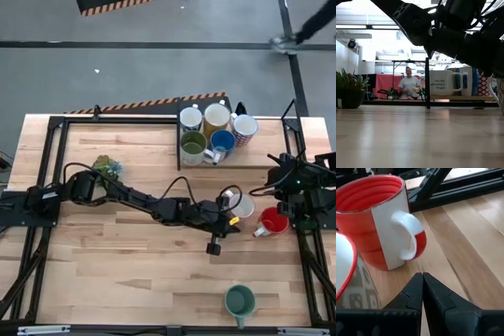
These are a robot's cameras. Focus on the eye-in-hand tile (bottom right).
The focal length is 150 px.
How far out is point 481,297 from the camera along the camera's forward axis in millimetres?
172

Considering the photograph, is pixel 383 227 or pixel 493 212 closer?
pixel 383 227

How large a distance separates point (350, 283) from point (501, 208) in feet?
0.969

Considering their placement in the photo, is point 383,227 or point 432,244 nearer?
point 383,227

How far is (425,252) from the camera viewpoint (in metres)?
0.230

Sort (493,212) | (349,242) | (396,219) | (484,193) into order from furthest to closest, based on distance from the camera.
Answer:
(484,193), (493,212), (396,219), (349,242)

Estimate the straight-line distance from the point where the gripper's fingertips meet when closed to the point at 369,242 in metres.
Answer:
0.079

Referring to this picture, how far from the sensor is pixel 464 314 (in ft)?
0.147

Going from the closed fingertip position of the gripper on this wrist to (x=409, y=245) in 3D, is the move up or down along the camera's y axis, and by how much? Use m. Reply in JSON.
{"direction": "up", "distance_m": 0.028}

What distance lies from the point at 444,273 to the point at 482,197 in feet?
0.702

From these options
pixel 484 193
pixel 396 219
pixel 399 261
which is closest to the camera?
pixel 396 219

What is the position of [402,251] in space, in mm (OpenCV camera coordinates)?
(-21, 0, 180)

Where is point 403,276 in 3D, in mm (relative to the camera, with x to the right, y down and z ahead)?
(-23, 32, 203)

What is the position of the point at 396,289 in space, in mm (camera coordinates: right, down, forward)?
(-29, 48, 189)

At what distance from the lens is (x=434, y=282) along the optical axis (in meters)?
0.088

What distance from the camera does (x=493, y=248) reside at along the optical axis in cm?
22.1

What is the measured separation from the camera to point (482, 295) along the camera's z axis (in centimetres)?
17.3

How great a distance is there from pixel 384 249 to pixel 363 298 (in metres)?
0.084

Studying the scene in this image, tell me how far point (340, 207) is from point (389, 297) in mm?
122

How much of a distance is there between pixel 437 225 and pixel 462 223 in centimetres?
4.3

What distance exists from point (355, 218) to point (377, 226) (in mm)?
20

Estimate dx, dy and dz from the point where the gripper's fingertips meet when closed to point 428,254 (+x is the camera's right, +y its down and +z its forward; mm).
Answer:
(10, -17, 117)

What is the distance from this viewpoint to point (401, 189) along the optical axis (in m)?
0.146

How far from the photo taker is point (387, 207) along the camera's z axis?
0.136m

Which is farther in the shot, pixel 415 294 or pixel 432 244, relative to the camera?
pixel 432 244

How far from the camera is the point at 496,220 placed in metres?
0.264

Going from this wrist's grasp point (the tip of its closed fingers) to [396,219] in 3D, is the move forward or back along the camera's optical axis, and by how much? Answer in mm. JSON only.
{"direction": "forward", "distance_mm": 32}
